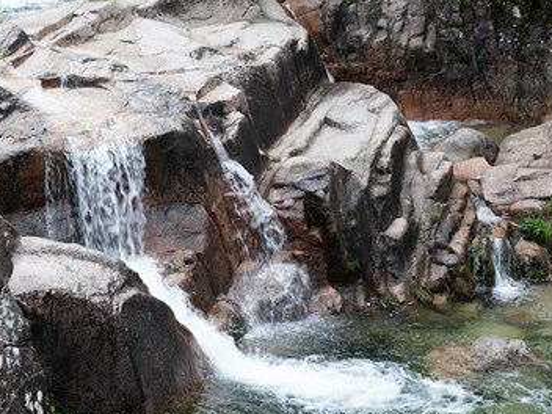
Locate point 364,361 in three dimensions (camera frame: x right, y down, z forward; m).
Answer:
(0.89, 1.56, 11.72)

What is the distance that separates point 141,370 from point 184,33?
22.5ft

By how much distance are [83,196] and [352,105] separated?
16.5ft

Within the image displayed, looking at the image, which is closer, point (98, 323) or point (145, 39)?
point (98, 323)

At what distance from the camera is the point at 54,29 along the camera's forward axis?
15.3 metres

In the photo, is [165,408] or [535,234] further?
[535,234]

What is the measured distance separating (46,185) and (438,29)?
359 inches

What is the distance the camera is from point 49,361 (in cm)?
956

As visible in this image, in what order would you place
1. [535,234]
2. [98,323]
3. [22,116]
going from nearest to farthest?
1. [98,323]
2. [22,116]
3. [535,234]

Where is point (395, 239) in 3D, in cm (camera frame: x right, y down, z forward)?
(142, 38, 1369)

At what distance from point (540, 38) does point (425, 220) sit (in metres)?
5.82

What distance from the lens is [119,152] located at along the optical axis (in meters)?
12.3

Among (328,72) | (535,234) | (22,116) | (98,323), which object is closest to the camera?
(98,323)

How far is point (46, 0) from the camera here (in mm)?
19172

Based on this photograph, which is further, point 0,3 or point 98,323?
point 0,3

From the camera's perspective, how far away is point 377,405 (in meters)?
10.8

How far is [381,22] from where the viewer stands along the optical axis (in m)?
18.9

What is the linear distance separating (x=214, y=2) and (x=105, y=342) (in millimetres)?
7970

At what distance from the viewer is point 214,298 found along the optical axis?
12.5 meters

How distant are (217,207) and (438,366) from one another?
3033 mm

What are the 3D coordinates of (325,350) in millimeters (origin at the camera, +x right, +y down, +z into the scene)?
(502, 1479, 11928)

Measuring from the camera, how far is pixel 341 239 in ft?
43.4

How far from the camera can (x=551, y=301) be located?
44.9 ft
